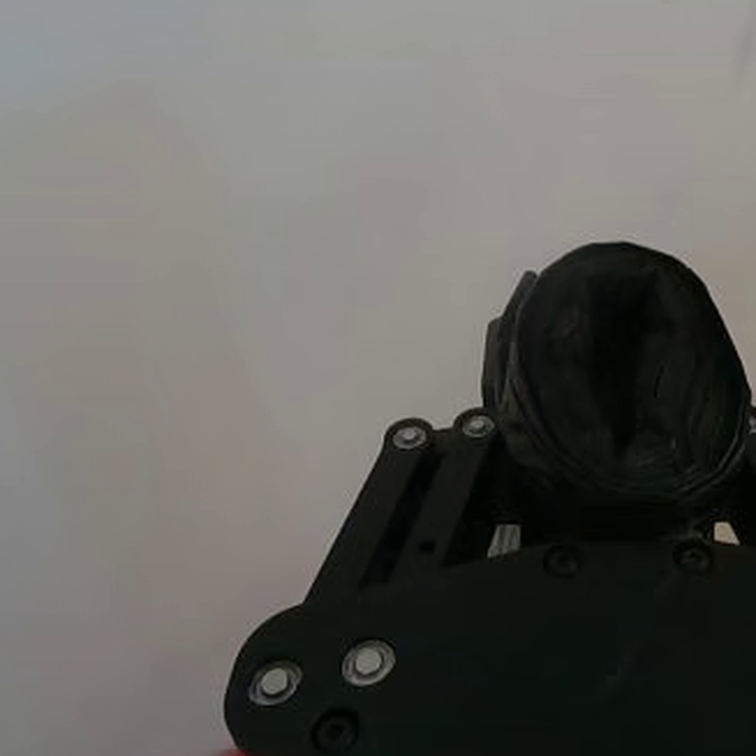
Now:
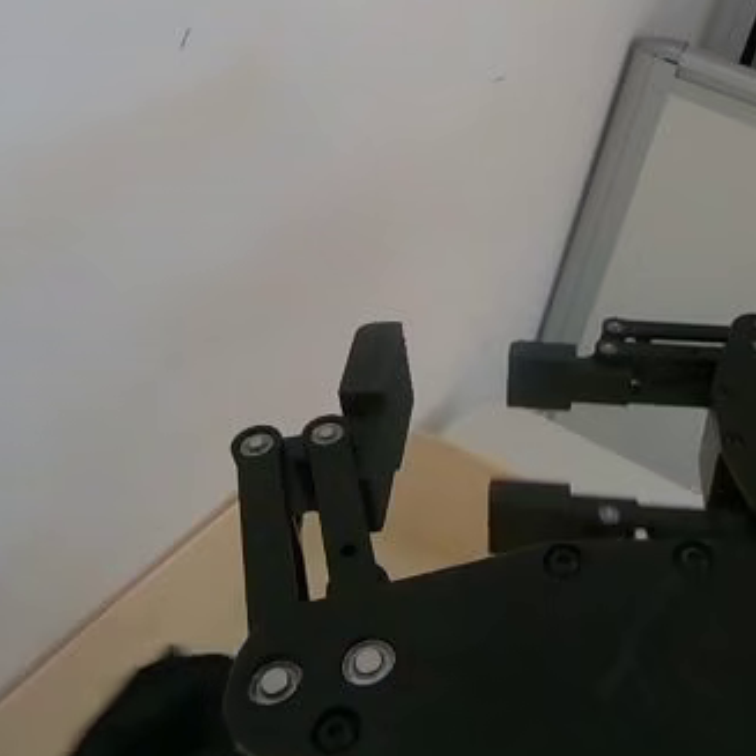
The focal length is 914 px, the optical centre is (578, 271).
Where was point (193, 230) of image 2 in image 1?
[706, 248]
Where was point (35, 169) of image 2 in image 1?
[657, 207]
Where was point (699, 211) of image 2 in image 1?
out of view
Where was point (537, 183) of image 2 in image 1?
out of view
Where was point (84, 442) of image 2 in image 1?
hidden
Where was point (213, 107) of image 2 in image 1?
[722, 178]
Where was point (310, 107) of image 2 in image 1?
out of view
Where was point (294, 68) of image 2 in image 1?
out of view
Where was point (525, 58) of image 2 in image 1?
out of view
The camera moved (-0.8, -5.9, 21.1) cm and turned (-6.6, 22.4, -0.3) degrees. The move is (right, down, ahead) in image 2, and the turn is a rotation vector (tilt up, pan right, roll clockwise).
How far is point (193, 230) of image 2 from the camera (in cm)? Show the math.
In image 1: (706, 248)
Lens distortion: small
With the camera's turn undone = (706, 248) rotated by (6.6, -22.4, 0.3) degrees = (342, 138)
Disparity in x = 342 - 193 = 149 px
Pixels from centre = 342 - 578 = -236 px
Depth = (focal length * move right - pixels from centre * move ahead) / disparity = (914 * (-0.8) - (-236) * 21.1) / 149 = (-731.2 - (-4979.6)) / 149 = 4248.4 / 149 = 28.5 cm
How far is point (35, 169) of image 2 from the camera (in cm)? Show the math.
In image 1: (657, 207)
Lens distortion: small
With the camera's turn undone = (657, 207) rotated by (6.6, -22.4, 0.3) degrees = (289, 93)
Disparity in x = 289 - 35 = 254 px
Pixels from centre = 289 - 578 = -289 px
Depth = (focal length * move right - pixels from centre * move ahead) / disparity = (914 * (-0.8) - (-289) * 21.1) / 254 = (-731.2 - (-6097.9)) / 254 = 5366.7 / 254 = 21.1 cm
